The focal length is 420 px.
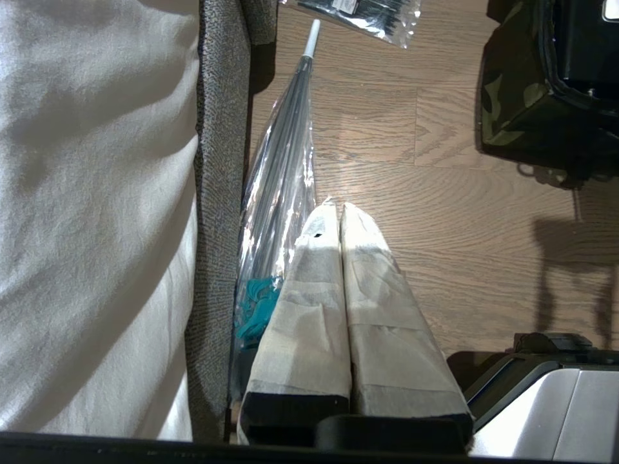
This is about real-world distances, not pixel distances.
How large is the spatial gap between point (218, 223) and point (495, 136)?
0.459 meters

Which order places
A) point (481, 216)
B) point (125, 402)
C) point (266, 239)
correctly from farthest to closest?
point (481, 216), point (266, 239), point (125, 402)

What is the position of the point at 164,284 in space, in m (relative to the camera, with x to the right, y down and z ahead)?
(-0.094, 0.034, 0.266)

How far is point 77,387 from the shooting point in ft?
0.579

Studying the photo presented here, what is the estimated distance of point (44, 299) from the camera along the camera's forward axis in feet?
0.504

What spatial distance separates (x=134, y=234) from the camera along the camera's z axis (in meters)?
0.218

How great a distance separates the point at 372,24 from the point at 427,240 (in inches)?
14.34

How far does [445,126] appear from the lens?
684 millimetres

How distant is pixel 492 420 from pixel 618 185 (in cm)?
49.0

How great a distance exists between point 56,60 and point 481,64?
0.685m

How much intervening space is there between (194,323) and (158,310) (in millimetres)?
94

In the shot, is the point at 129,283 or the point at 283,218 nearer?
the point at 129,283

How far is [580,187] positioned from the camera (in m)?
0.676

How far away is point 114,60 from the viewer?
0.630 ft

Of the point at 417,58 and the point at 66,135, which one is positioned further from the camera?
the point at 417,58

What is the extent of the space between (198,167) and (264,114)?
1.192 feet

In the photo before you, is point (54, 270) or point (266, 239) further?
point (266, 239)

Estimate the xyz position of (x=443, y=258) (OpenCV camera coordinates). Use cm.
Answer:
(20.9, 4.2, 66.5)

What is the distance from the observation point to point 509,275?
2.176 feet

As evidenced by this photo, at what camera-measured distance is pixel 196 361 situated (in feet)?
1.183

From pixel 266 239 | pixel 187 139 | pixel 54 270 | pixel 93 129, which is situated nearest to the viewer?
pixel 54 270

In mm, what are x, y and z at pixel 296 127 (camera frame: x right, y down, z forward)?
(-21, -162, 661)

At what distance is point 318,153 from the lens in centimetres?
67.8
